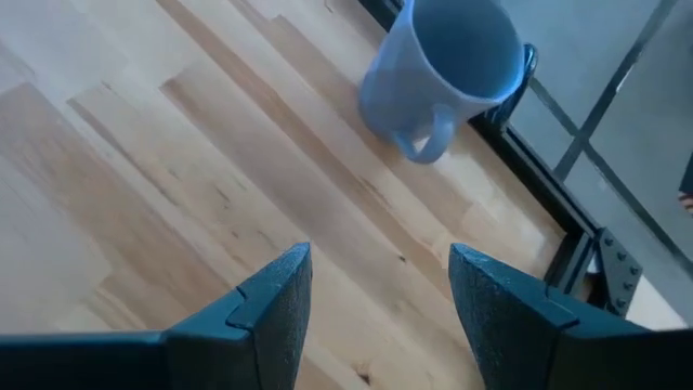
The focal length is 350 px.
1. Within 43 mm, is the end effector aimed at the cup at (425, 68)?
No.
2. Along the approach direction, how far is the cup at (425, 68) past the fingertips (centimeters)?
About 11.5 cm along the axis.
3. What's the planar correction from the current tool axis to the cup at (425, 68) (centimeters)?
Go 3.1 cm to the right and 5.4 cm up.
